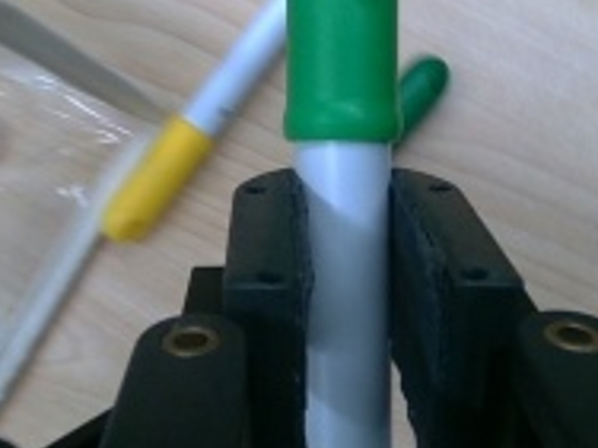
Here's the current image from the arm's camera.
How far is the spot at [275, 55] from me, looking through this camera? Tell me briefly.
24.3 centimeters from the camera.

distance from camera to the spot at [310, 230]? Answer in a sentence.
I'd say 10.8 centimeters.

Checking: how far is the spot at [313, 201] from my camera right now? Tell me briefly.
Maybe 10.8 centimeters.

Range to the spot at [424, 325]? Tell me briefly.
8.6 centimeters or so.

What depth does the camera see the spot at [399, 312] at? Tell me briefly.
Depth: 9.8 centimeters.

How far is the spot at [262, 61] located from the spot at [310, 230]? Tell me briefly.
About 14.6 centimeters apart.

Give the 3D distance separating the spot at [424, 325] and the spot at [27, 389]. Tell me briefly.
Approximately 19.5 centimeters.

